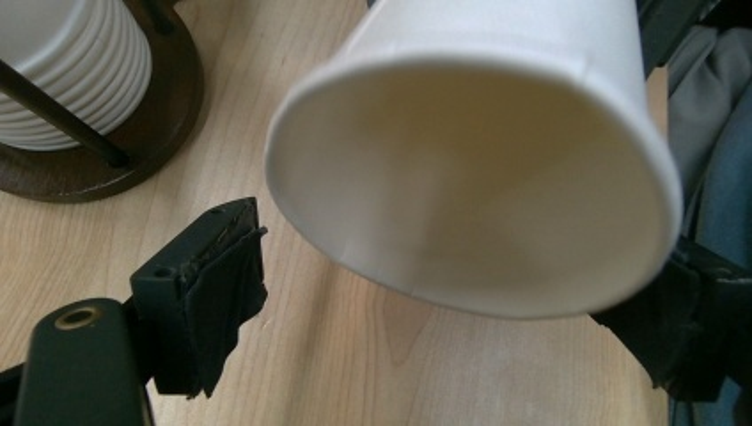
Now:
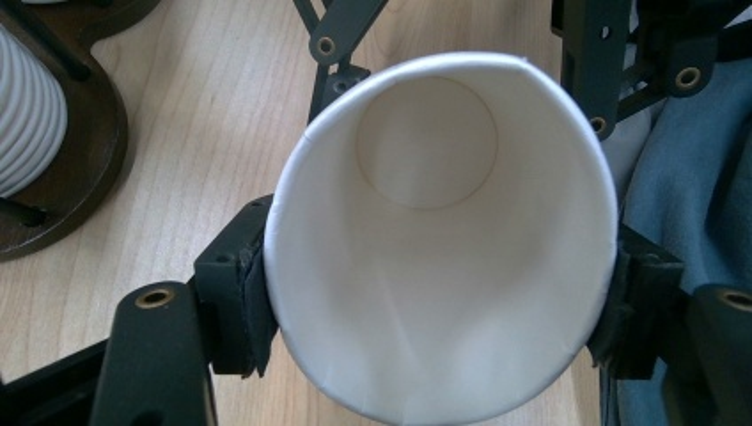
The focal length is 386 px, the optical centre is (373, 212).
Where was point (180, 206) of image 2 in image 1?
[249, 160]
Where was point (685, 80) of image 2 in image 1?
moved
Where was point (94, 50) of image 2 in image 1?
[176, 9]
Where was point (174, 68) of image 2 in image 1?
[248, 29]
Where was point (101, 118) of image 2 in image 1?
[182, 70]
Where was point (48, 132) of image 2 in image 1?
[136, 79]
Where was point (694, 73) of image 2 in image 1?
moved
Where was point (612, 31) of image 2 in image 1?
moved
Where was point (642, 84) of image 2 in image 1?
moved
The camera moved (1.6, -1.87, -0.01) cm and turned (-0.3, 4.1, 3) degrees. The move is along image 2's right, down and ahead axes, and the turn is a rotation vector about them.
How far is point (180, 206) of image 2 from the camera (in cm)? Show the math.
Same point in image 1: (249, 160)
Lens distortion: small
Corrected for the turn = (249, 160) rotated by (0.3, -4.1, -3) degrees = (215, 164)
Parallax in y = 164 - 206 = -42 px
Pixels from centre = 164 - 212 = -48 px
Depth = (focal length * move down - pixels from centre * move ahead) / parallax = (386 * (-1.87) - (-48) * (-0.01)) / (-42) = (-721.82 - 0.48) / (-42) = -722.3 / (-42) = 17.2 cm
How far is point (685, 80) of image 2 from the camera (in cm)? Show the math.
Same point in image 1: it moved, so can't triangulate
Estimated depth ≈ 9.5 cm
